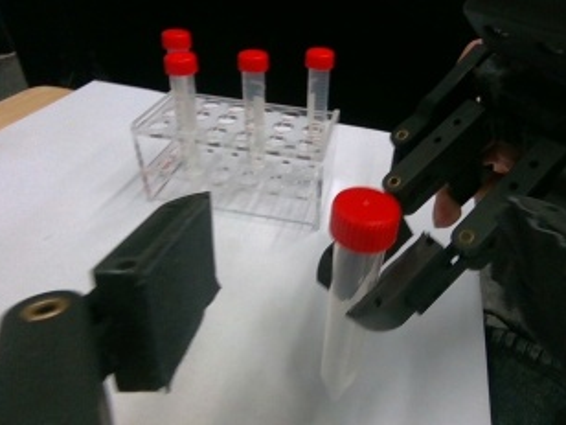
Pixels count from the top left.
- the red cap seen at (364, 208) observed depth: 122 mm
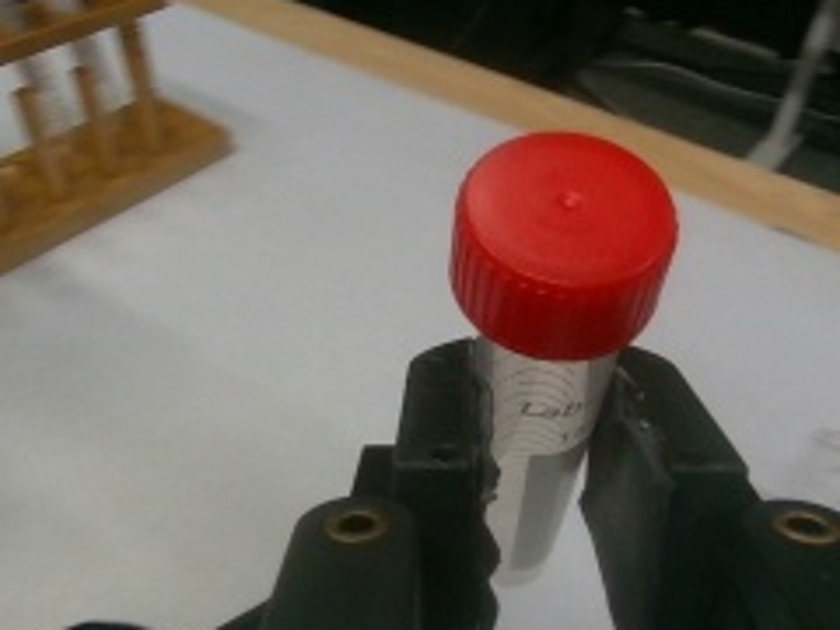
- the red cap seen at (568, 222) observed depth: 70 mm
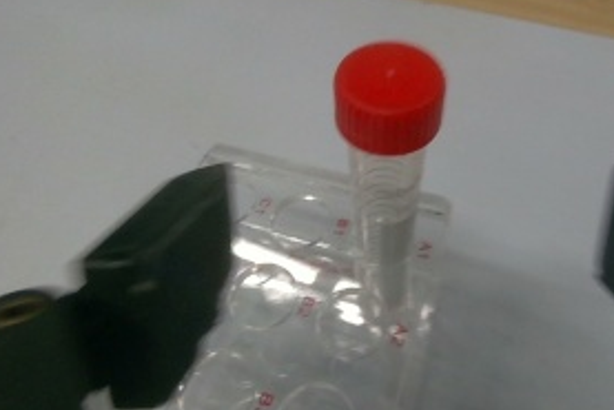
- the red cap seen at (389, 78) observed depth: 86 mm
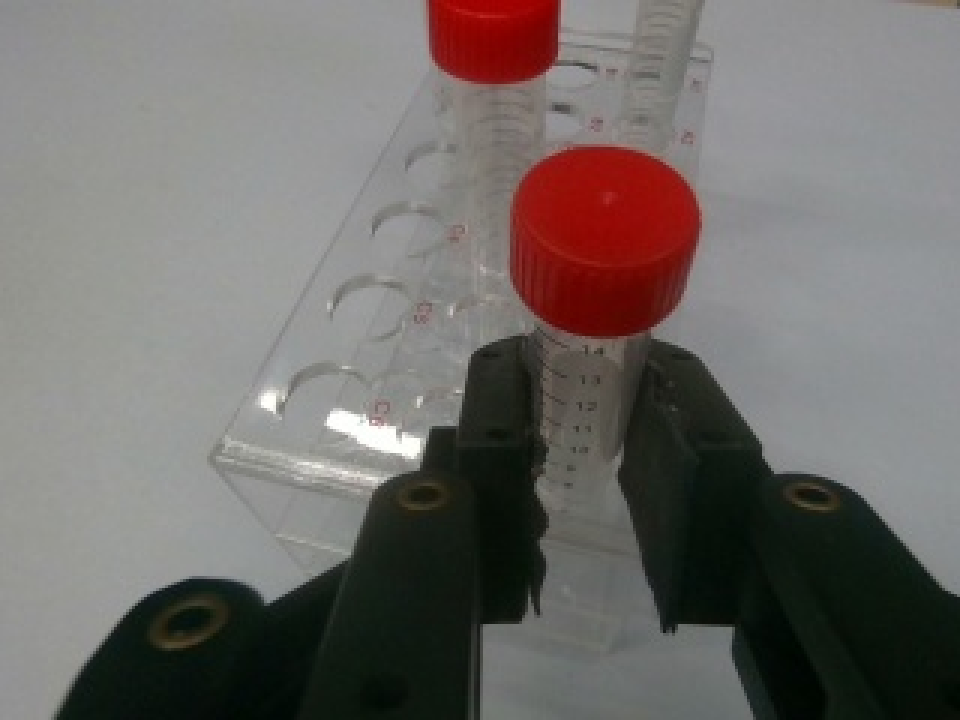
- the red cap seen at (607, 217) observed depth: 64 mm
